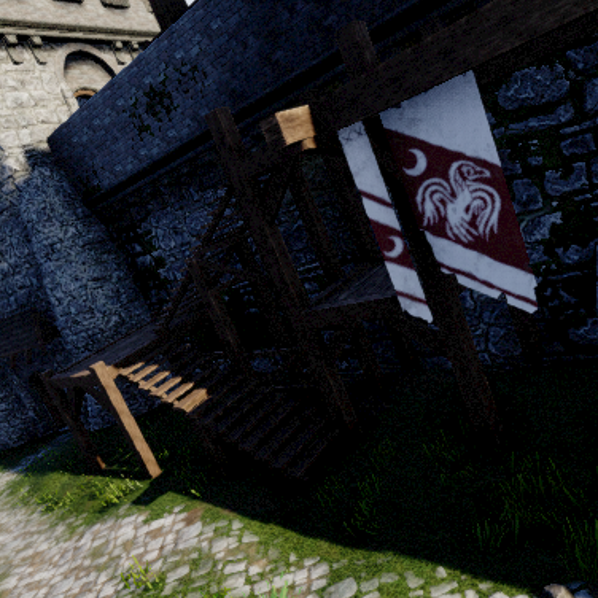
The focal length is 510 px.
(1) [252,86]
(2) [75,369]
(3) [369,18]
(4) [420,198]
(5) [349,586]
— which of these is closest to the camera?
(4) [420,198]

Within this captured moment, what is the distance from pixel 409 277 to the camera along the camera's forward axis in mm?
6283

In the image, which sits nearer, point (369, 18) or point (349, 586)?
point (349, 586)

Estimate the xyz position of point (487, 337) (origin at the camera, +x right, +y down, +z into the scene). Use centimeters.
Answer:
(440, 91, 1181)

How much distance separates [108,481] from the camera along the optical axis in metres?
13.4

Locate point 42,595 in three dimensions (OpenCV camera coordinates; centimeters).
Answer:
(-496, 575, 981)

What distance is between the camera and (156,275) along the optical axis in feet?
60.3

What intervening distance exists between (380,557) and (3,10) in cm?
2006

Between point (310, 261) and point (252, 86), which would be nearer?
point (252, 86)

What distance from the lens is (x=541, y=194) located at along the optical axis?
9892 mm

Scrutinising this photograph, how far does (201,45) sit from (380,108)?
29.0ft

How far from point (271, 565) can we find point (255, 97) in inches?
390

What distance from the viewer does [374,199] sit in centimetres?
607

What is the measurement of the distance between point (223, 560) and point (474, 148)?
7.43m

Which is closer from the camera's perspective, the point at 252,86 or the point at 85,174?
the point at 252,86

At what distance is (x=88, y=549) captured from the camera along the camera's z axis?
1073 cm

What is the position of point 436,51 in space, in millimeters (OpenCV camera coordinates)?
(1293, -2313, 4787)

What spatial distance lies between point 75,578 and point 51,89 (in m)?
16.4

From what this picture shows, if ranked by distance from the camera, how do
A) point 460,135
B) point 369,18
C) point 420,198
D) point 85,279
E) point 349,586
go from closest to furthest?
point 460,135, point 420,198, point 349,586, point 369,18, point 85,279

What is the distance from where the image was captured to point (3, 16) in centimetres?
1716

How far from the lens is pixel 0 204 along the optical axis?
17948 mm

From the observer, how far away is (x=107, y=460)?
14.9m

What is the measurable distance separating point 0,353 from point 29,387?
86.3 inches
